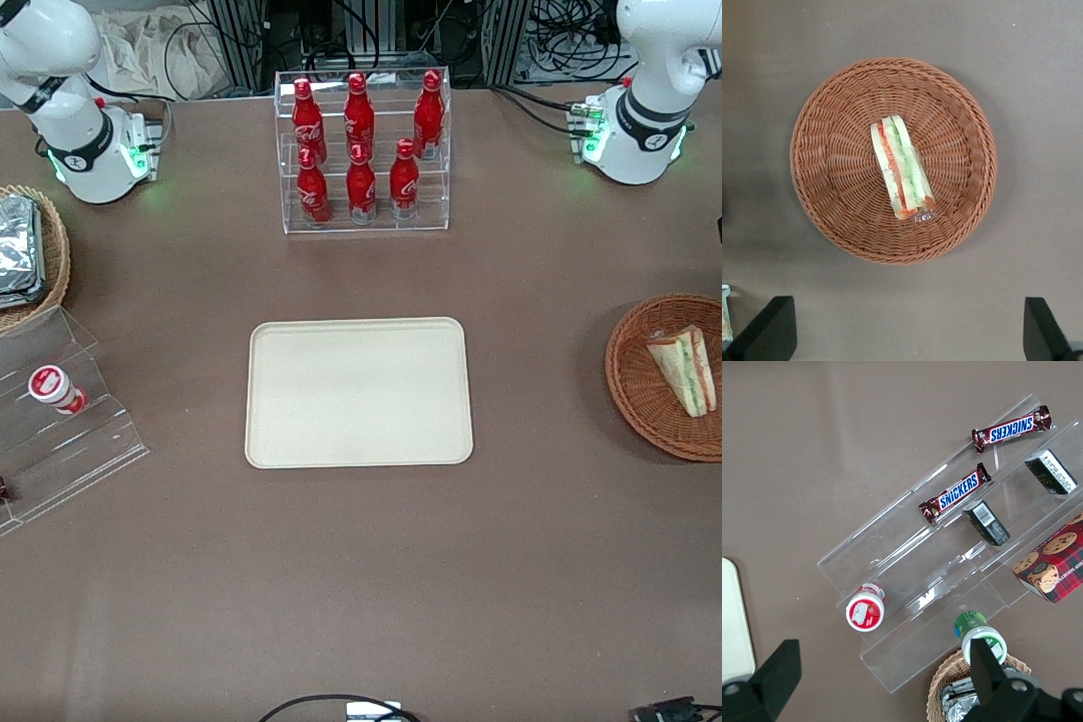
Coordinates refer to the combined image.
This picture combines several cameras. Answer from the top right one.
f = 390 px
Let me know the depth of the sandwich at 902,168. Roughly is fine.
Its depth is about 53 cm.
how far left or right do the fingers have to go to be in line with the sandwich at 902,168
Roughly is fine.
About 4 cm left, I think.
